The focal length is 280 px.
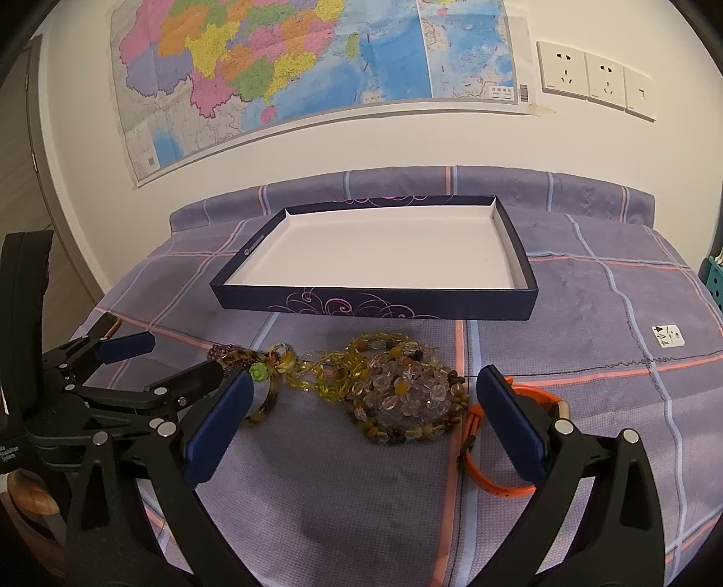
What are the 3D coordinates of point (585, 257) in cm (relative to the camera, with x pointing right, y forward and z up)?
(24.5, 23.3, 3.7)

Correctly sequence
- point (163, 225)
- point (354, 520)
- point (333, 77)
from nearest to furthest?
1. point (354, 520)
2. point (333, 77)
3. point (163, 225)

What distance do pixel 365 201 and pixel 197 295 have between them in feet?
0.818

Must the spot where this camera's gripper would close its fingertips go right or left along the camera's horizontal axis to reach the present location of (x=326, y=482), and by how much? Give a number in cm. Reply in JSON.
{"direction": "left", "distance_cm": 2.3}

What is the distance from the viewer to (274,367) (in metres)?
0.191

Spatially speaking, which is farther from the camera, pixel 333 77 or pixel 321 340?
pixel 333 77

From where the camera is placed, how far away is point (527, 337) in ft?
0.593

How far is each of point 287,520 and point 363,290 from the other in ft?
0.553

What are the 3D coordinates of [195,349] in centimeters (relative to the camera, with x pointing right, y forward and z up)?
(-16.2, 22.6, -5.6)

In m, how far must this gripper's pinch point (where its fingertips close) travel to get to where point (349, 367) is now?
0.050

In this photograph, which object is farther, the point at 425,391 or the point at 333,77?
the point at 333,77

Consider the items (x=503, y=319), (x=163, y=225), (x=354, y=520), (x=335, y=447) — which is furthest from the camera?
(x=163, y=225)

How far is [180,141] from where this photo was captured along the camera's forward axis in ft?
1.498

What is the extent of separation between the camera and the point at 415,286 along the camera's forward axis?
247mm

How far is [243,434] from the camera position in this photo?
6.17 inches

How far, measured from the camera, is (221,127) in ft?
1.395

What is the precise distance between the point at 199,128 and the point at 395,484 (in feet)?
2.135

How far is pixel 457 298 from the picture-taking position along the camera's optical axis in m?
0.197

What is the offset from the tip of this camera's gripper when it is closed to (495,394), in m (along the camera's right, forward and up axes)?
(0.048, -0.039, -0.002)

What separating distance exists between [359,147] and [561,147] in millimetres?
340

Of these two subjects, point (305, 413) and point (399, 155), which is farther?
point (399, 155)

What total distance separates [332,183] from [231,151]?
23.3cm

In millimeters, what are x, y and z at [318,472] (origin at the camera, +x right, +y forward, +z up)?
(-26, 133, -104)

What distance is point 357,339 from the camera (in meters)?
0.206

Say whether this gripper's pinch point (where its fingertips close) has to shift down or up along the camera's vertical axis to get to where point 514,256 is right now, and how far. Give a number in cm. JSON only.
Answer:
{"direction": "up", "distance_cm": 7.0}

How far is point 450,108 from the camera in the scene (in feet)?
1.110

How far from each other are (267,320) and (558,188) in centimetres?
45.1
